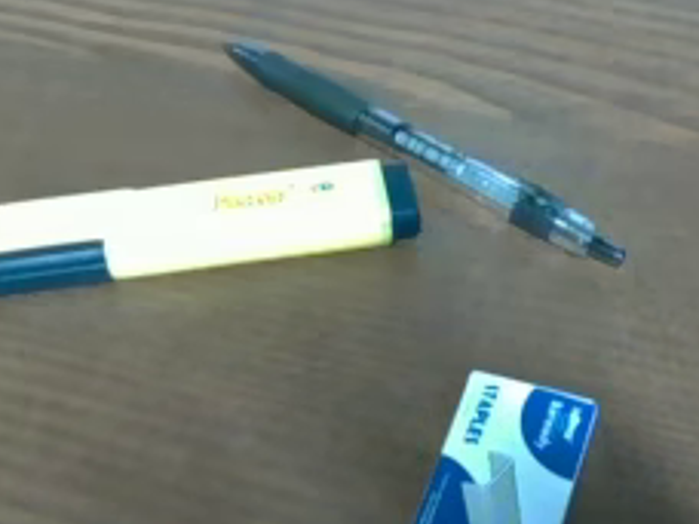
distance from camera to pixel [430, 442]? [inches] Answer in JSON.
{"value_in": 9.4}
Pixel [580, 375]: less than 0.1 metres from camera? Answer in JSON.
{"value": false}
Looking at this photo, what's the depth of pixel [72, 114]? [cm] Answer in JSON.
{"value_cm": 31.5}
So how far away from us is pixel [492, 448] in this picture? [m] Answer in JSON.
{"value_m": 0.218}
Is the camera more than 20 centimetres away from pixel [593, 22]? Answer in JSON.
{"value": true}
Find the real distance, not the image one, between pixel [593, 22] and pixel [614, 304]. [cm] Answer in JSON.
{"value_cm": 12.0}
